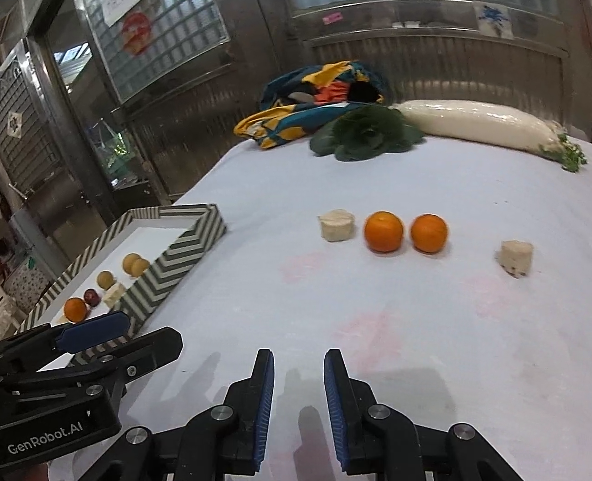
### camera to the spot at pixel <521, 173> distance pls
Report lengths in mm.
about 276 mm

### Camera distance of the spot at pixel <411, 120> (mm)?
about 414 mm

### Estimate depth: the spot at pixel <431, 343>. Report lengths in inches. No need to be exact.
about 6 in

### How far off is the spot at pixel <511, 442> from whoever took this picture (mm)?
about 83 mm

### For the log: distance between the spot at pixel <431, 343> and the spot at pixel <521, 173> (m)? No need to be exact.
about 0.30 m

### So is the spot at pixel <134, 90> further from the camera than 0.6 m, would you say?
yes

